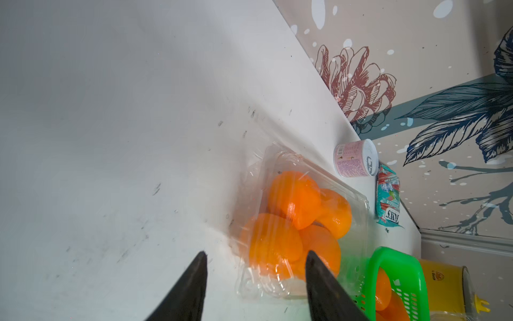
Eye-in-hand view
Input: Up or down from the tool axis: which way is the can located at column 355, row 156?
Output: down
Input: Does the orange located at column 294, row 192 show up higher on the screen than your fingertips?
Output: yes
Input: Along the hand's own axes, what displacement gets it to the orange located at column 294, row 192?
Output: right: 0.049 m / down: 0.050 m / forward: 0.120 m
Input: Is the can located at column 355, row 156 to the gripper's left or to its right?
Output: right
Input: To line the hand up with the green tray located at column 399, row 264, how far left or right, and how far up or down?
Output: right: 0.273 m / down: 0.236 m
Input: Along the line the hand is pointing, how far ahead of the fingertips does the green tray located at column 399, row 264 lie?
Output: approximately 0.155 m
